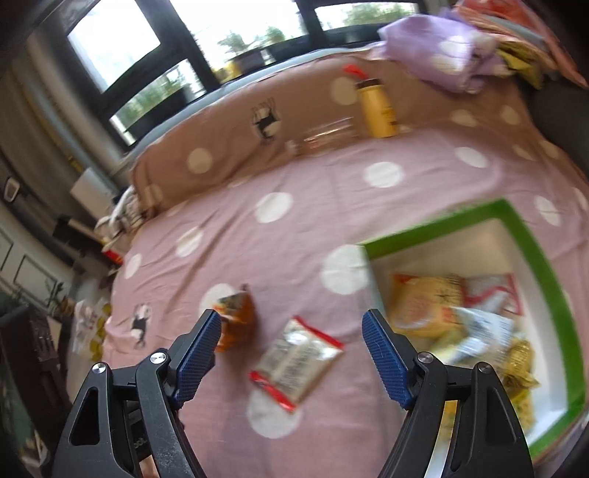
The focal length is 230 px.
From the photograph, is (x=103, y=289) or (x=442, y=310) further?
(x=103, y=289)

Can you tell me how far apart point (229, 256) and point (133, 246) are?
1.288ft

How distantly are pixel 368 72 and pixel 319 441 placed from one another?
2.151ft

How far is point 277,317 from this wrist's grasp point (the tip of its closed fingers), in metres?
0.163

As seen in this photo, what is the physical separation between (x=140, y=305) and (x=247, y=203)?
12.29 inches

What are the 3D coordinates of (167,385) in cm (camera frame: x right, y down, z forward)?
(-4.5, 4.8, 6.2)

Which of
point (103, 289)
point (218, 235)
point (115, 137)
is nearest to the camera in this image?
point (218, 235)

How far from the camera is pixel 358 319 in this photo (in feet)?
0.799

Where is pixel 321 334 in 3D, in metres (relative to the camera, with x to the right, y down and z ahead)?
(0.033, 0.093, 0.245)

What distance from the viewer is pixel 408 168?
0.343m

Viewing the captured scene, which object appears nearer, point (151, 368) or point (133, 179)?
point (151, 368)

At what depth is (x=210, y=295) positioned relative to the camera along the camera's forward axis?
1.130 ft

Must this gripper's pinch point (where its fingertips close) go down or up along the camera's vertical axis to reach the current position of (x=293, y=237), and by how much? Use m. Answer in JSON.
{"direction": "up", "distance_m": 0.058}

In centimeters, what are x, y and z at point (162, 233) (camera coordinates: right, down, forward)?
(-32.6, -4.7, 50.2)

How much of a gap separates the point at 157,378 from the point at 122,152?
148.0 cm

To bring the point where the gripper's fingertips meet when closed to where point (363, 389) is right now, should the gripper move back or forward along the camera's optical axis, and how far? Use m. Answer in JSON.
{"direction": "forward", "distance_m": 0.067}

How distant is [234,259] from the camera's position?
0.367 metres

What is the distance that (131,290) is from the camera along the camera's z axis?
42.5cm

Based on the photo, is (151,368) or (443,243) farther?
(443,243)

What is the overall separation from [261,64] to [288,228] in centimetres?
109.7

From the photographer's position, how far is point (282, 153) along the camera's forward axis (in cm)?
50.7

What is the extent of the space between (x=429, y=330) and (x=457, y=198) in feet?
0.717

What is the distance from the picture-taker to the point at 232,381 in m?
0.251

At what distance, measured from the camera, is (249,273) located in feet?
1.119

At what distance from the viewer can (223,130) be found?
484 mm

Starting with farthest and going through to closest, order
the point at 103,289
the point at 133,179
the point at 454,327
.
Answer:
1. the point at 103,289
2. the point at 133,179
3. the point at 454,327

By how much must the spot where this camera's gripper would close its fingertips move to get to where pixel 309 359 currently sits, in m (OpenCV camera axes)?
(0.018, 0.080, 0.099)
